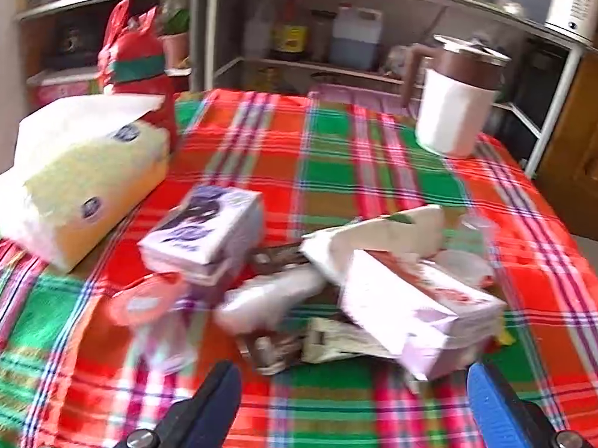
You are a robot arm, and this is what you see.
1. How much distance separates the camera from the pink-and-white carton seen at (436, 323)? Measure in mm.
158 mm
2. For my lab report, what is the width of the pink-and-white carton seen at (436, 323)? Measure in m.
0.081 m
